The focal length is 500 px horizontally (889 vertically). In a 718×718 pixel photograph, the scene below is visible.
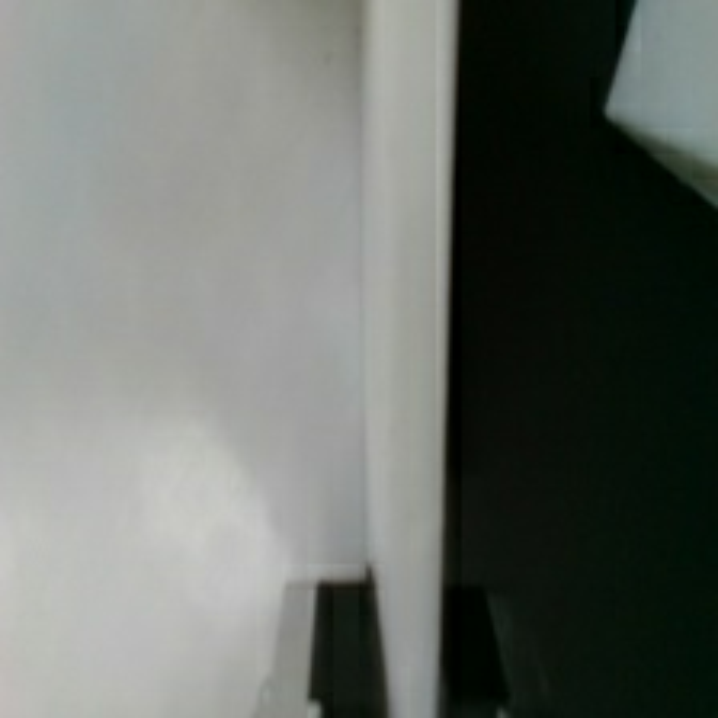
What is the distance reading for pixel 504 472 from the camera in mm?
104

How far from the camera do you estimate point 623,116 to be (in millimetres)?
92

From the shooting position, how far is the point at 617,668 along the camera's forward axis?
0.390 ft

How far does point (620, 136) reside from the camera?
0.305ft
